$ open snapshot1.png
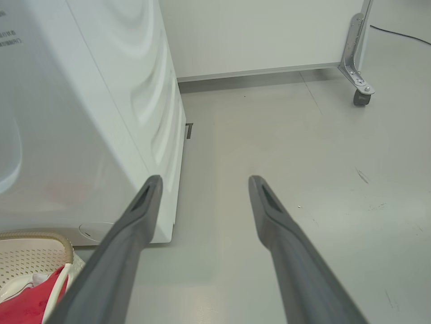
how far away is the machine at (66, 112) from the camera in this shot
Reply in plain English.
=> Looks like 21.1 centimetres.
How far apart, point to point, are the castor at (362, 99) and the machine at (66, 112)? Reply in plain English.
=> roughly 83.5 centimetres
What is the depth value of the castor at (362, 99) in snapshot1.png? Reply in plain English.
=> Close to 75.5 centimetres.
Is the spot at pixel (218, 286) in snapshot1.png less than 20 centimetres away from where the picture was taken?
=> no
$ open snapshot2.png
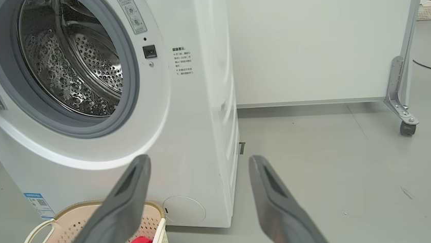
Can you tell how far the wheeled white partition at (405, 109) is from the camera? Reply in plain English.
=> The wheeled white partition at (405, 109) sits about 99.2 centimetres away.
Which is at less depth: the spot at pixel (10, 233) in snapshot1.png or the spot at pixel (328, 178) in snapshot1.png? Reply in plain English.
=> The spot at pixel (10, 233) in snapshot1.png is closer to the camera.
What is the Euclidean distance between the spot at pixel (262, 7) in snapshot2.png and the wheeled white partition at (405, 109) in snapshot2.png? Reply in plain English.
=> Looks like 63.6 centimetres.
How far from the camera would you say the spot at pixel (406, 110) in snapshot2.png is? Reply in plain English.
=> Maybe 98.5 centimetres.
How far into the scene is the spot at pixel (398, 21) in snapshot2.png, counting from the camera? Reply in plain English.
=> Its depth is about 94.6 centimetres.
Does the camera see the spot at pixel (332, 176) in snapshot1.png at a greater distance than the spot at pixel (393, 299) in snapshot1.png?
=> yes
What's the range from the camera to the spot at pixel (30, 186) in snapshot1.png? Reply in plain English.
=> Somewhere near 29.0 centimetres.
